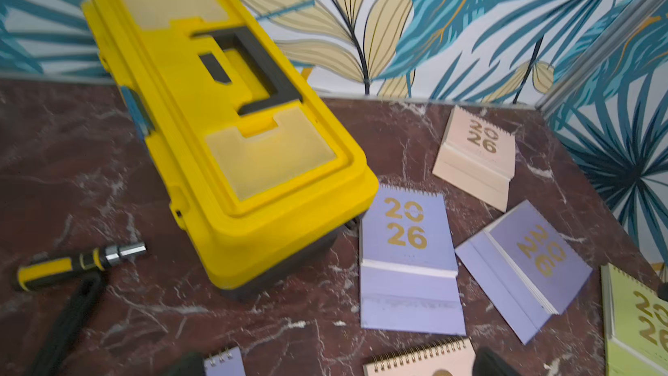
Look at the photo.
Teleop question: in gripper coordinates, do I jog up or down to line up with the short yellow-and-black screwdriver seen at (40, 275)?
down

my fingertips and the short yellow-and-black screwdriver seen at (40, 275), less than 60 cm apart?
yep

